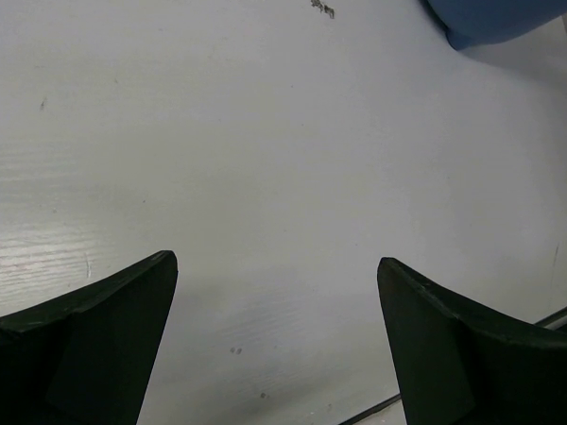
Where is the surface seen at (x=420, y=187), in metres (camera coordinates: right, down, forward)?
(0.147, -0.027, 0.394)

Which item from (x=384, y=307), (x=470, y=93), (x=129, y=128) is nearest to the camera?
(x=384, y=307)

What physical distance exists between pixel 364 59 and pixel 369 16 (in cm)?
5.7

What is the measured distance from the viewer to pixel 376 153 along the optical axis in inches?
14.62

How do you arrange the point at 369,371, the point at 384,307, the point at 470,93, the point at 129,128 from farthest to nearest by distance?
the point at 470,93 > the point at 369,371 > the point at 129,128 > the point at 384,307

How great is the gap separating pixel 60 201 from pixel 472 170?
1.392 feet

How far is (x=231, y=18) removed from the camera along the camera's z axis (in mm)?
320

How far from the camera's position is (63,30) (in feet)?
0.831

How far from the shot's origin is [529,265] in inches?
18.27

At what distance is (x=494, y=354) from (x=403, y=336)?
0.176 ft

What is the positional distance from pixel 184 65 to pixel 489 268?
1.274ft

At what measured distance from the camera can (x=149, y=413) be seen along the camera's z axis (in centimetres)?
23.3

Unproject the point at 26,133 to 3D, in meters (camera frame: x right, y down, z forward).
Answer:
(-0.159, -0.049, 0.231)

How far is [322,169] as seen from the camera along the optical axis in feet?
1.099

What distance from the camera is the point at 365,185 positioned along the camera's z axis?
0.356 m

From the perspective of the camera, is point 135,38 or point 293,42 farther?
point 293,42

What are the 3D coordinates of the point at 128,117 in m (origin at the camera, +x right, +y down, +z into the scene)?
(-0.109, -0.066, 0.262)

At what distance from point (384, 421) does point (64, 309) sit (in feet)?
1.012

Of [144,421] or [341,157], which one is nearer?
[144,421]

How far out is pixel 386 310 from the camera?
13.5cm

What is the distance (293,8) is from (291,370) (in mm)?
325

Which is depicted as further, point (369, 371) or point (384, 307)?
point (369, 371)

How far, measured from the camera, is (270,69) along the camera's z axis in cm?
32.9
